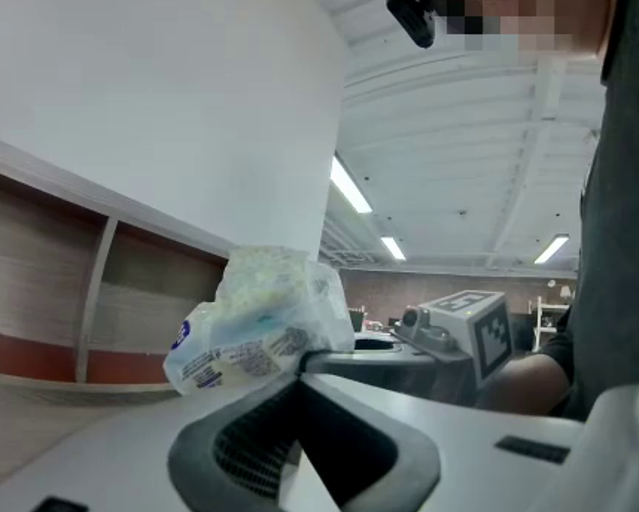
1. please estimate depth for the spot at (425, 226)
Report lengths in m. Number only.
4.08
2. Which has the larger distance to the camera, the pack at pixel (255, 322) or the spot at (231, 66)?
spot at (231, 66)
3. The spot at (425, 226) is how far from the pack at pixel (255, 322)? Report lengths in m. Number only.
4.47
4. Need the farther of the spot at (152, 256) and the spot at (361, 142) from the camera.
spot at (361, 142)
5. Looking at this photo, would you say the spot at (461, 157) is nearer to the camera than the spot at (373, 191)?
Yes
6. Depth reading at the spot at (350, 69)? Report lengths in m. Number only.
1.63
